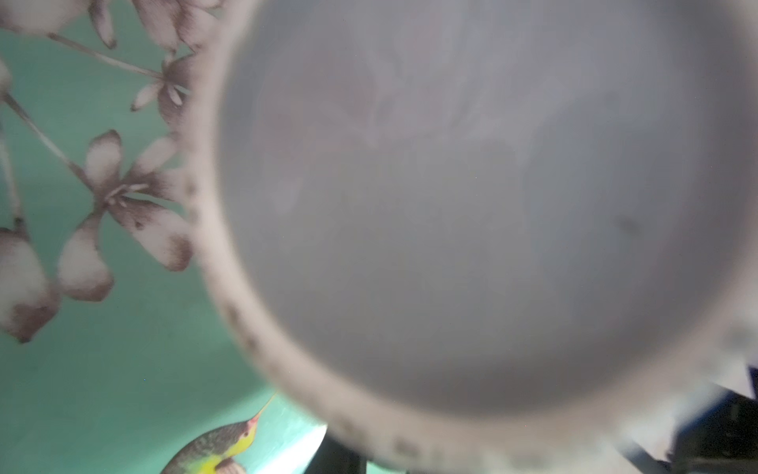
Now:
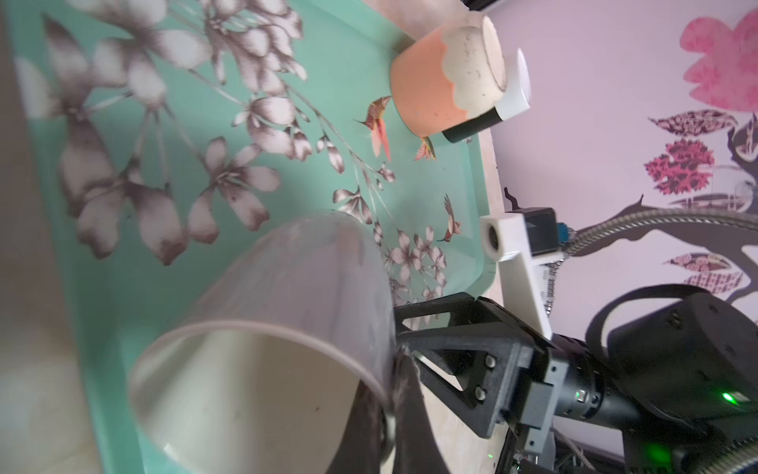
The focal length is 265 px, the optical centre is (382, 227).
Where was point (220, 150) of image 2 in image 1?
[110, 152]
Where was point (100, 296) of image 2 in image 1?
out of view
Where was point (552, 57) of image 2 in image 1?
out of view
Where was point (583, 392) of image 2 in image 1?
out of view
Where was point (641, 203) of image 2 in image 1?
out of view
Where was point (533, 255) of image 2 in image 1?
moved
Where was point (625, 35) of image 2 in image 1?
out of view
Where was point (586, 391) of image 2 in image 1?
out of view
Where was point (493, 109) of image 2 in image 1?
out of view
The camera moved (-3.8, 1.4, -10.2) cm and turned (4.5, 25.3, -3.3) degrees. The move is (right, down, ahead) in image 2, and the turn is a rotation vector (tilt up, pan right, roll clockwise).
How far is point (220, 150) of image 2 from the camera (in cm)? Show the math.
Same point in image 1: (110, 152)
Lens distortion: small
With the camera's turn undone = (110, 152) rotated by (-4.5, -25.3, 3.3) degrees = (-344, 69)
Parallax in x = -344 - 220 = -564 px
Pixels from centre = -344 - 382 = -726 px
Depth = (focal length * move right - pixels from centre * move ahead) / parallax = (265 * (-3.8) - (-726) * (-10.2)) / (-564) = (-1007 - 7405.2) / (-564) = -8412.2 / (-564) = 14.9 cm
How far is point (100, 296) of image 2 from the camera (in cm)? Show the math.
Same point in image 1: out of view, so can't triangulate
Estimated depth: about 10.8 cm
